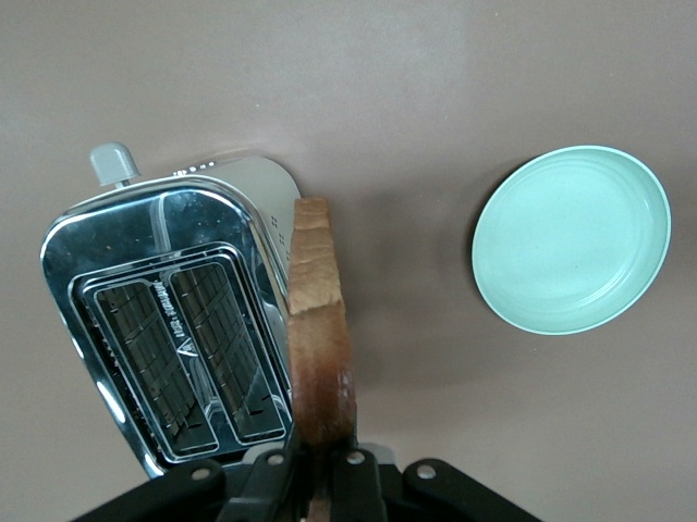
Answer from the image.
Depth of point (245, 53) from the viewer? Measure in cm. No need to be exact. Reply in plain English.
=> From the lens, point (245, 53) is about 39cm away.
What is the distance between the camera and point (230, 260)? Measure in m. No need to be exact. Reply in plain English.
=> Looking through the camera, point (230, 260) is about 0.26m away.
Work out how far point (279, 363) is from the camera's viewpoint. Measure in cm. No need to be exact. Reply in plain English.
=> Along the camera's viewing axis, point (279, 363) is 29cm out.
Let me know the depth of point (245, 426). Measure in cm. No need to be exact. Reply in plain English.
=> Measured from the camera, point (245, 426) is 32cm away.
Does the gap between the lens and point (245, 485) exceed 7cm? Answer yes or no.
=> Yes.
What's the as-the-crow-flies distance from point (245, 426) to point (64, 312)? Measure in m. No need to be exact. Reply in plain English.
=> Going straight from point (245, 426) to point (64, 312) covers 0.15m.
